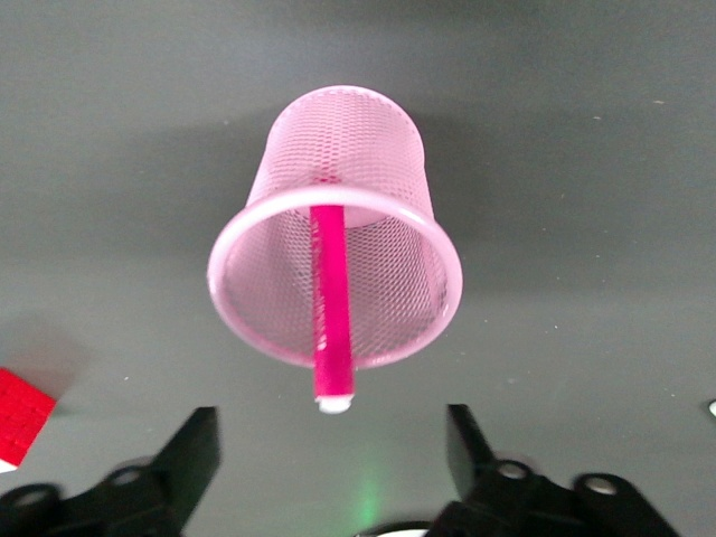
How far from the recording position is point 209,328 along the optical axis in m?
0.318

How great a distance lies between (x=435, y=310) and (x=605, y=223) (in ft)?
0.487

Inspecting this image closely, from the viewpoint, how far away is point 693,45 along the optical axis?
0.617 feet

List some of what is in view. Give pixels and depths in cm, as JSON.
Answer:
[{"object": "pink marker", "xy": [331, 302], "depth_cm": 16.4}, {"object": "pink cup", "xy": [386, 157], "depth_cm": 15.6}]

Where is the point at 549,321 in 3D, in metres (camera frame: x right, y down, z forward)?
(0.135, 0.035, 0.311)

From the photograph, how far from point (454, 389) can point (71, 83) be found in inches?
13.10

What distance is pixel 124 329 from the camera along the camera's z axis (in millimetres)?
319

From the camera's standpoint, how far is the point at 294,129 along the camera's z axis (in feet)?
0.578

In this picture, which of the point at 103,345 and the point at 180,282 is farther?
the point at 103,345

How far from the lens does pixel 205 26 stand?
0.184m

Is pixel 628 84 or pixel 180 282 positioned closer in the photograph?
pixel 628 84

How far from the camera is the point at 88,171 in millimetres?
231

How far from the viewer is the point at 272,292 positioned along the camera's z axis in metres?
0.192

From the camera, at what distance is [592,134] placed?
21.6cm

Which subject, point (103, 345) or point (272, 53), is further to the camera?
point (103, 345)

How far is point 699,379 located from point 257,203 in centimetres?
40.2

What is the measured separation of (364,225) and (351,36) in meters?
0.097

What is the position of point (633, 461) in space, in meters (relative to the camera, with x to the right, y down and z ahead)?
(0.293, 0.203, 0.463)
